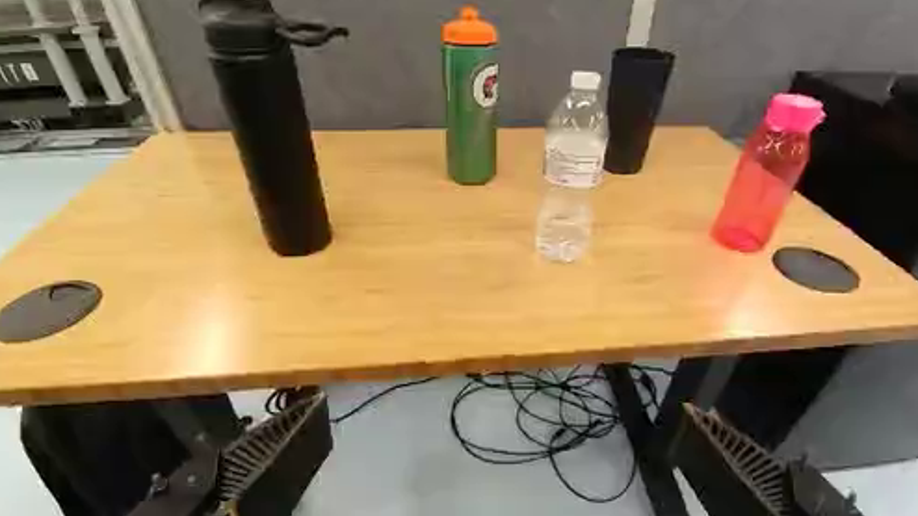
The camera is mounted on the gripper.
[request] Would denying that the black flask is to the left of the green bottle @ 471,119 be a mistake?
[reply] yes
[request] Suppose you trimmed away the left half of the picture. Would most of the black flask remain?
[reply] no
